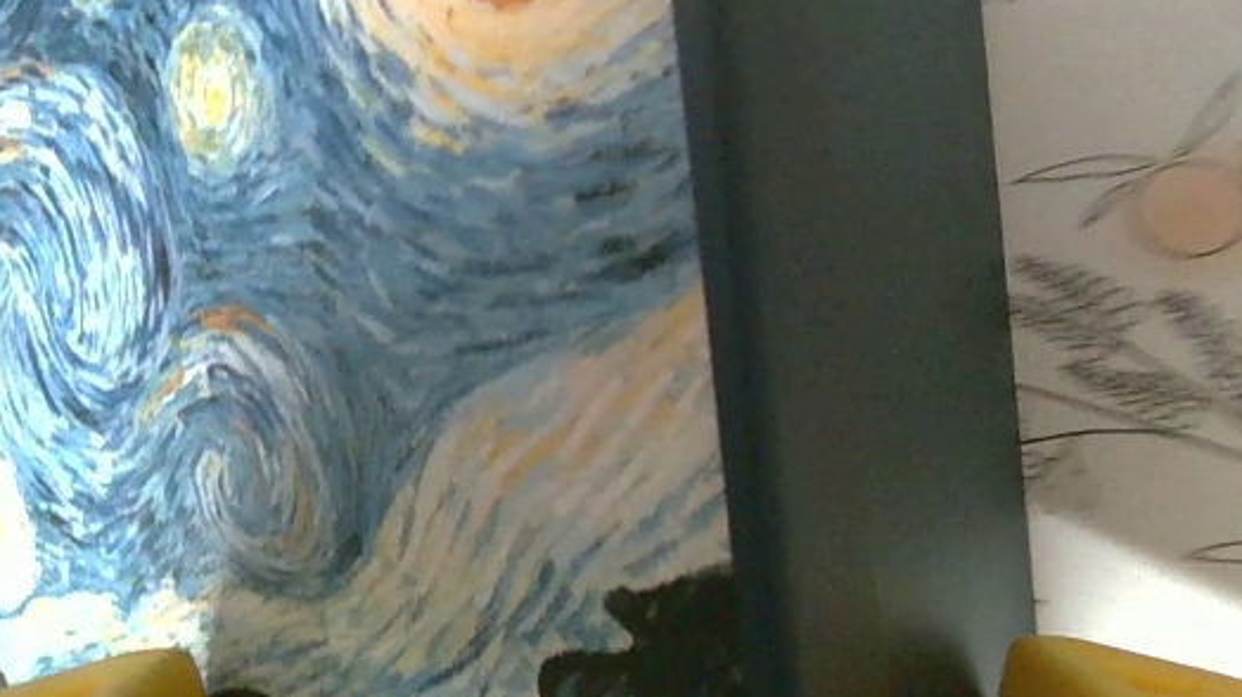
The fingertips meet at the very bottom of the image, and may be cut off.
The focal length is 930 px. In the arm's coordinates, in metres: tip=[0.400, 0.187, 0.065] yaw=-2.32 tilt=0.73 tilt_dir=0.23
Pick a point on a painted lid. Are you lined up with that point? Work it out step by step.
Painted lid: pixel (373, 240)
Where the gripper would land if lowered straight down: (604, 686)
Offset right in the image ≈ -0.006 m
Offset up in the image ≈ 0.045 m
Image right, in the arm's axes = (cos(yaw), sin(yaw)) = (cos(-2.32), sin(-2.32)) = (-0.681, -0.732)
Image up, in the arm's axes = (-sin(yaw), cos(yaw)) = (0.732, -0.681)
Move = offset right · image right + offset up · image up = -0.006 · (-0.681, -0.732) + 0.045 · (0.732, -0.681) = (0.037, -0.026) m
Goal = tip + move = (0.400, 0.187) + (0.037, -0.026) = (0.437, 0.161) m
Length of the move = √(0.037² + (-0.026)²) = 0.045 m
Lined up (within 0.02 m)? 0.045 ≥ 0.02, so no
